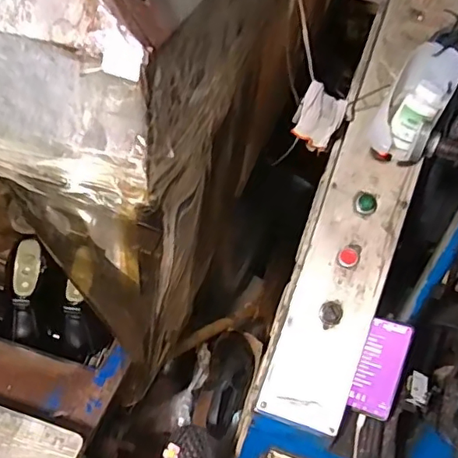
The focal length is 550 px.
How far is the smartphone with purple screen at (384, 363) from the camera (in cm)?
89.0
